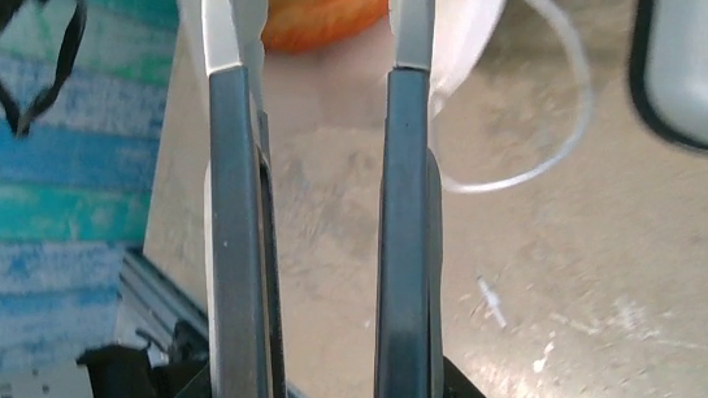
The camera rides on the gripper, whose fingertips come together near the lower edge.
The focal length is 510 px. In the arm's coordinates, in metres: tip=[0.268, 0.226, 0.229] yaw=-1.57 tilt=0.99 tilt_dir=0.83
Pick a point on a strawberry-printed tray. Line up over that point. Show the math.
Strawberry-printed tray: pixel (682, 60)
Spot straight below the gripper: (679, 308)
Error right in the picture: about 0.012 m
Error up in the picture: about 0.118 m
Picture right, in the arm's axes = (cos(yaw), sin(yaw)) = (cos(-1.57), sin(-1.57)) = (0.001, -1.000)
Picture up, in the arm's axes = (-sin(yaw), cos(yaw)) = (1.000, 0.001)
Move = error right * picture right + error up * picture up = 0.012 * (0.001, -1.000) + 0.118 * (1.000, 0.001) = (0.118, -0.012) m
Goal = tip + move = (0.268, 0.226) + (0.118, -0.012) = (0.386, 0.214) m
Length of the move = sqrt(0.118^2 + (-0.012)^2) = 0.119 m
Lined up before moving (within 0.02 m)? 0.119 >= 0.02, so no
